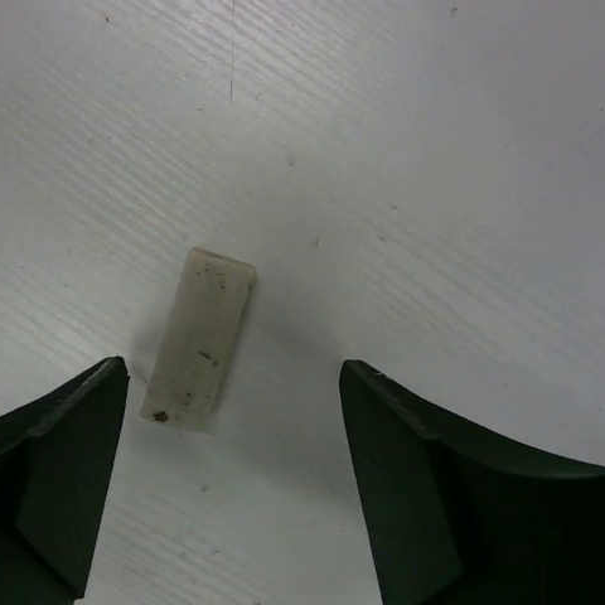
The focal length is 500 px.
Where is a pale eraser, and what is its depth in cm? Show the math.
Pixel: (198, 343)
Opposite edges: (173, 425), (223, 257)
Size in the image = √((223 - 173)² + (425 - 257)²) = 175 px
True size ≈ 5.4 cm
Distance = focal length × true size / size in the image = 500 × 5.4 / 175 = 15.4 cm
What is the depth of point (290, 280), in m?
0.151
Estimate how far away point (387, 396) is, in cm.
10.8
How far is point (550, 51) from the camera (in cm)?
13.6
